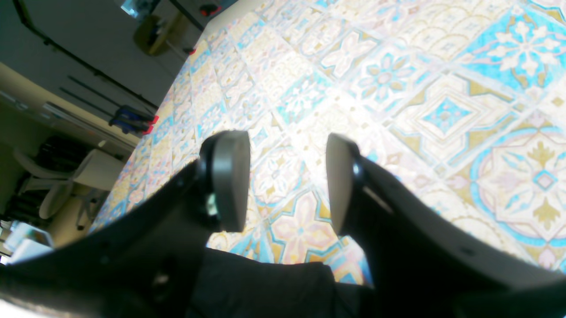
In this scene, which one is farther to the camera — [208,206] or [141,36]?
[141,36]

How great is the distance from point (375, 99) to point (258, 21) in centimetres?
46.9

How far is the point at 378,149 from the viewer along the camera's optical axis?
24.9 centimetres

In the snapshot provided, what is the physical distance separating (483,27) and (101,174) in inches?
117.58

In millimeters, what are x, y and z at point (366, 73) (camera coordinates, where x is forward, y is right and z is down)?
(308, 106, -110)

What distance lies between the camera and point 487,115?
0.664ft

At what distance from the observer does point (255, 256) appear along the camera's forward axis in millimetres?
280

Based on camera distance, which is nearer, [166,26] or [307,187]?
[307,187]

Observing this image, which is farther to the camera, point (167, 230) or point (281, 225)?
point (281, 225)

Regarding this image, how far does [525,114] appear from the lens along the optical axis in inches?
7.32

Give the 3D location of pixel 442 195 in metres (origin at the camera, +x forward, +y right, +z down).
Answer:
(0.195, 0.129, 0.029)

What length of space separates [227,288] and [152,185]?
385 mm

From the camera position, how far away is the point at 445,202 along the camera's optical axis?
0.192 meters

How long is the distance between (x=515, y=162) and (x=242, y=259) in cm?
26.7

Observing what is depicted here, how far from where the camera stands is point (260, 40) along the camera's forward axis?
1.834ft

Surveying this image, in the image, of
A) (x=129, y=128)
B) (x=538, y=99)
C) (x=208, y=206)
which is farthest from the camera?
(x=129, y=128)

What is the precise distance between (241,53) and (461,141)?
526 millimetres

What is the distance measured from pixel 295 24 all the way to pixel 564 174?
0.460 meters

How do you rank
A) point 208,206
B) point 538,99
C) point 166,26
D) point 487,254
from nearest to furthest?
point 487,254 → point 208,206 → point 538,99 → point 166,26

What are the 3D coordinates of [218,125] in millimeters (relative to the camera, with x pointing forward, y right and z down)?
(489, -131, -68)

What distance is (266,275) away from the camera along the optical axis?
0.244 m

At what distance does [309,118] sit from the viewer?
335 mm

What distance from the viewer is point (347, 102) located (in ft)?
1.000
